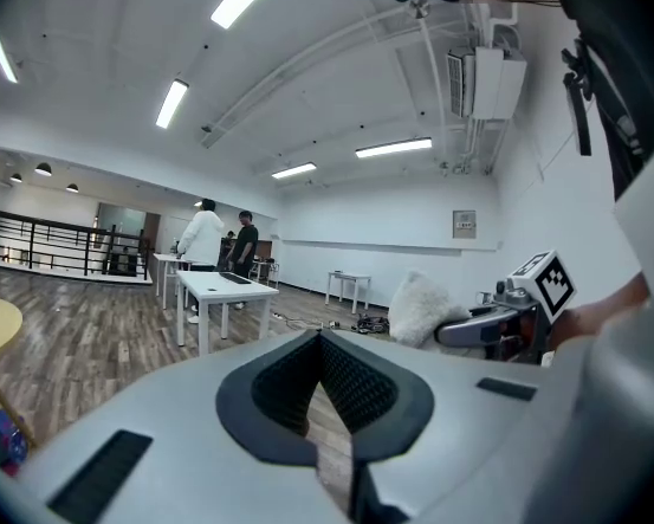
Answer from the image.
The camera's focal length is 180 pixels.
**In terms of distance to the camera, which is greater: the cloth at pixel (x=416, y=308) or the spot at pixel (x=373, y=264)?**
spot at pixel (x=373, y=264)

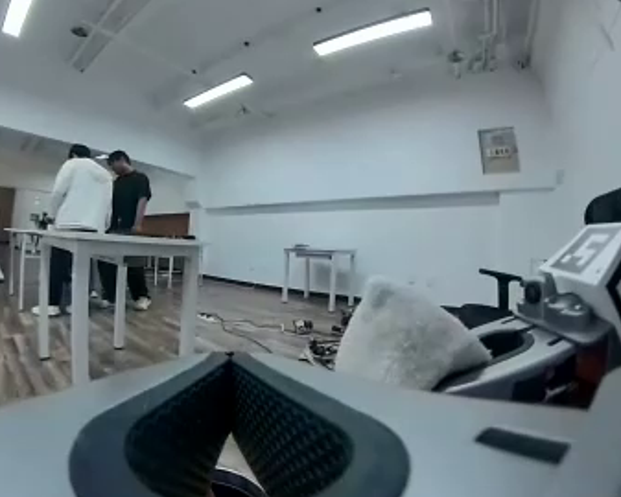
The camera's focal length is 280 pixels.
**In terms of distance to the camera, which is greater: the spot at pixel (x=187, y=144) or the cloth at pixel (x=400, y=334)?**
spot at pixel (x=187, y=144)

